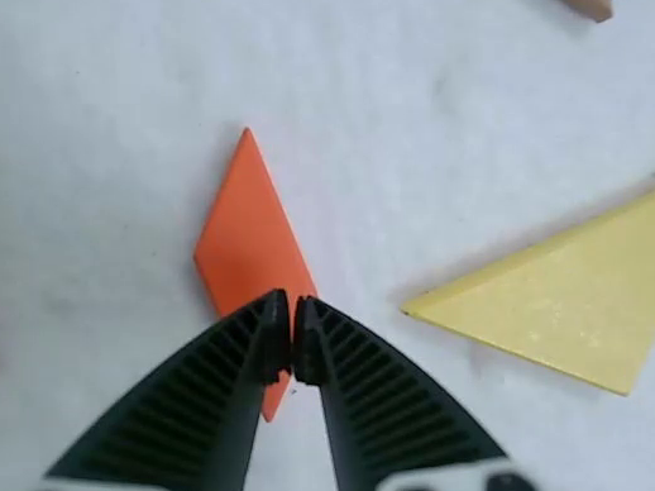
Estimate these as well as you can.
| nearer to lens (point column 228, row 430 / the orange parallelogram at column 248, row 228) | point column 228, row 430 |
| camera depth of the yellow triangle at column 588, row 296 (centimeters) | 16.3 |
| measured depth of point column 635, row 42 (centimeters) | 15.8 |
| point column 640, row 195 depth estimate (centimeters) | 16.4 |
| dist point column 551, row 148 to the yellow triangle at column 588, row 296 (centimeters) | 4.2 |
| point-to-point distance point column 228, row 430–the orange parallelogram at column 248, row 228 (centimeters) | 6.7 |
